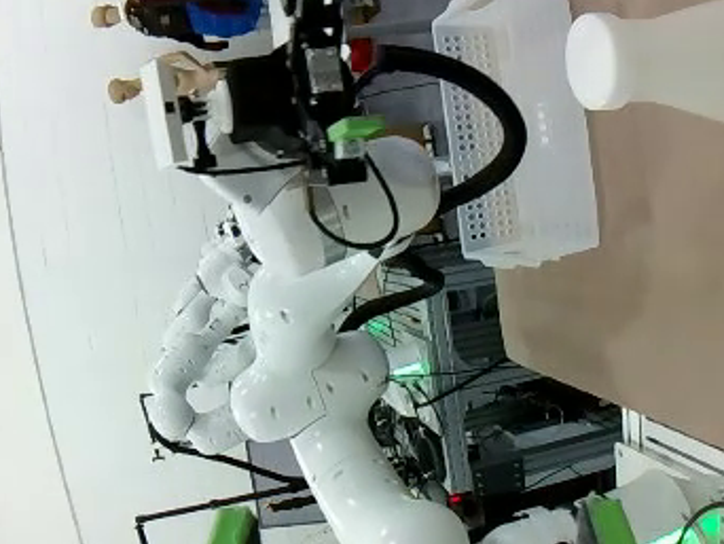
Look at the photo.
> Can you tell how far pixel (11, 155) is from the camera?
4.11 m.
> What's the distance to pixel (151, 509) from the camera position?
4.38 m.
> how much further is pixel (1, 263) than pixel (646, 208) from the cam
3.47 m.
> From the camera's point of view, is pixel (614, 157) more than 1 m away? Write 1 for yes and 0 for no.
0
